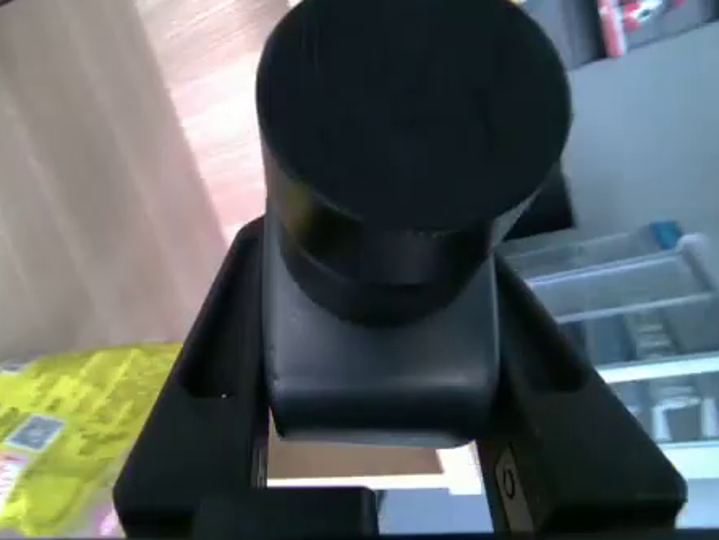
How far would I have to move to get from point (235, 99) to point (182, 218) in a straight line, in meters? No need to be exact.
It's about 0.13 meters.
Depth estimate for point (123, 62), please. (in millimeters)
Depth: 482 millimeters.
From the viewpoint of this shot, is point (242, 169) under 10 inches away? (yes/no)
no
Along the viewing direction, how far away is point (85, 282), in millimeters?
Looks like 426 millimeters.
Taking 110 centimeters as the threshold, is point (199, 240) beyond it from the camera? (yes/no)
no
